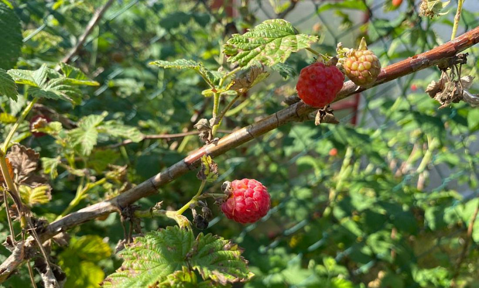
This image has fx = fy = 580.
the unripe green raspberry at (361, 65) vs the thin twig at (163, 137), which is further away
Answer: the thin twig
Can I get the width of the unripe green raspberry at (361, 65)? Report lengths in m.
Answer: roughly 0.014 m
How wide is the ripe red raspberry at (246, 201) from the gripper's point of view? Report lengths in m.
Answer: roughly 0.018 m
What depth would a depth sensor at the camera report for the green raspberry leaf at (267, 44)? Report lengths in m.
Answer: roughly 0.217 m
